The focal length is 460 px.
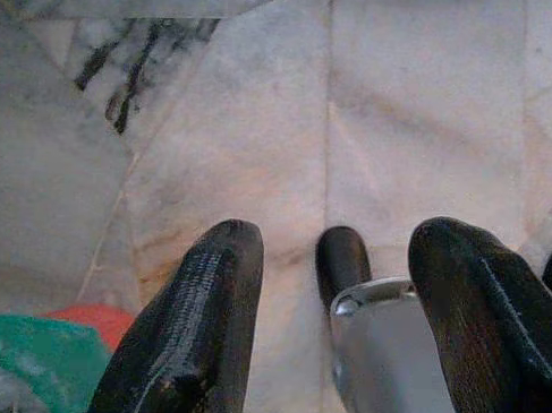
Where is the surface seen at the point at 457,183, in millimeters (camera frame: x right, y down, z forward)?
(246, -31, 608)

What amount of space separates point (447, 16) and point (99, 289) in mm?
608

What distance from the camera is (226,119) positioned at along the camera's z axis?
2.070 feet

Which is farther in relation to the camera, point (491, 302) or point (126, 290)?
point (126, 290)

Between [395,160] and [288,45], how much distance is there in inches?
8.34

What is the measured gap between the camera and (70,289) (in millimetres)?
658

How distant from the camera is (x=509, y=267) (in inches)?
2.76

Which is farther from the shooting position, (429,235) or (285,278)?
(285,278)

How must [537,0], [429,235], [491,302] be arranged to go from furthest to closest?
[537,0] → [429,235] → [491,302]

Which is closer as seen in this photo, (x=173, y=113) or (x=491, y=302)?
(x=491, y=302)

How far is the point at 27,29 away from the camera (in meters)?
0.656

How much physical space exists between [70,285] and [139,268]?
100 mm

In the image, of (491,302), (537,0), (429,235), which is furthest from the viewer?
(537,0)

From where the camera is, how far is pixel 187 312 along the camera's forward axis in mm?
65

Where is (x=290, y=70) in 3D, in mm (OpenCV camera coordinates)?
(20, -185, 622)

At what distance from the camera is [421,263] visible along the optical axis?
0.099 meters

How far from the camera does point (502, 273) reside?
6.9cm

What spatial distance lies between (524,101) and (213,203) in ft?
1.463

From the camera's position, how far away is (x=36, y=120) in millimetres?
657

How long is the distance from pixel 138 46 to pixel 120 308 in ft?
1.189

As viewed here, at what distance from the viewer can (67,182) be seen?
25.77 inches

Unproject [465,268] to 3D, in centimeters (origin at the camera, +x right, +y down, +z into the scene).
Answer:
(3.1, 1.0, 7.4)

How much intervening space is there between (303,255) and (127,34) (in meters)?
0.386
